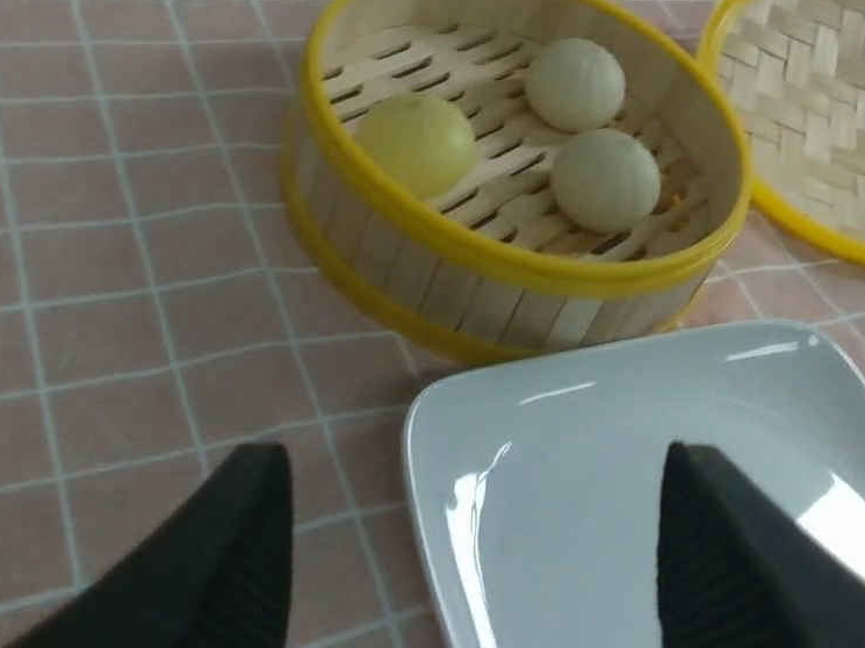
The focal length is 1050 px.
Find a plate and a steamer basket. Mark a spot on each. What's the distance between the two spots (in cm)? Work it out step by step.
Plate: pixel (540, 434), depth ≈ 42.6 cm
Steamer basket: pixel (468, 266), depth ≈ 41.4 cm
Offset in the image plane ≈ 7.5 cm
Depth offset = 42.6 − 41.4 = 1.2 cm
Total distance = √(offset in the image plane² + depth offset²) = √(7.5² + 1.2²) = 7.6 cm
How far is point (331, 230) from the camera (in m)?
0.445
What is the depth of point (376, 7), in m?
0.538
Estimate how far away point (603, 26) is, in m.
0.564
